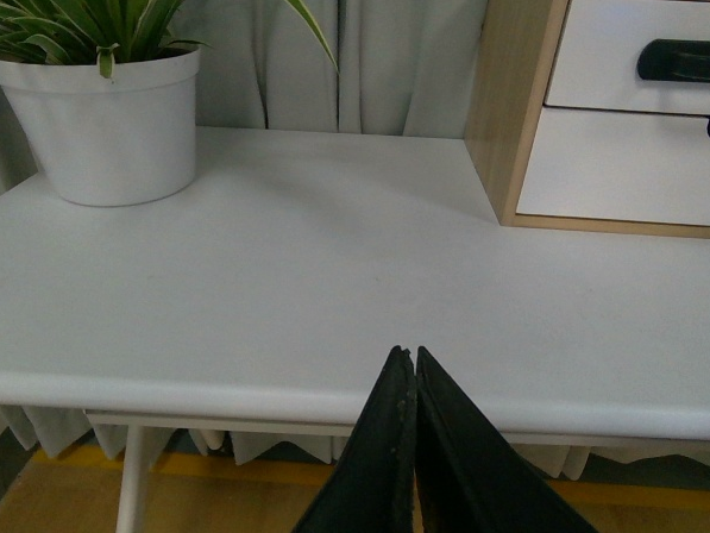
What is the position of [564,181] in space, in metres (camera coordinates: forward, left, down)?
(0.422, -0.187, -0.076)

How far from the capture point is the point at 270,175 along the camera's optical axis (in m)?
0.55

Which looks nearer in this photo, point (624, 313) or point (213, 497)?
point (624, 313)

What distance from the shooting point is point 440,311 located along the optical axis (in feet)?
1.14

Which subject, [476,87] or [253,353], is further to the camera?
[476,87]

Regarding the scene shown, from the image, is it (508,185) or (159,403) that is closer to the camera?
(159,403)

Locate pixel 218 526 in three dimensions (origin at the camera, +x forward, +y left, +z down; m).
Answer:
(1.023, 0.299, 0.569)

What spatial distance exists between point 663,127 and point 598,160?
52mm

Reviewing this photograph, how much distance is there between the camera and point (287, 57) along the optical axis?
62.3 centimetres

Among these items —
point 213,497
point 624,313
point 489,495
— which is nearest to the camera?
point 489,495

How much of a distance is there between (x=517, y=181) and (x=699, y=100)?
0.483 feet

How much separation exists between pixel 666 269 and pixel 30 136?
579mm

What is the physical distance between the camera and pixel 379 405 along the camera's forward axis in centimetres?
7.8

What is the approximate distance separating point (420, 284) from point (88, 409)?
0.24 m

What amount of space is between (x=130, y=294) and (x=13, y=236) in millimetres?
163

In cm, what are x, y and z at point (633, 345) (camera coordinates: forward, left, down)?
(32.0, -19.0, 5.4)

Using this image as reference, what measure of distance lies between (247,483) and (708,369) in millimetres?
1050

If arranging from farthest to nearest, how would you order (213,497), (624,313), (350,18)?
(213,497)
(350,18)
(624,313)

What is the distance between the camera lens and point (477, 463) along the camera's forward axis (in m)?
0.07

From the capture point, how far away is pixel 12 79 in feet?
1.27

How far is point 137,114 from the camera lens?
16.75 inches

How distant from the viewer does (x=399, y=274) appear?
387 mm

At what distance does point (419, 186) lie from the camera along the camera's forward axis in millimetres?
538
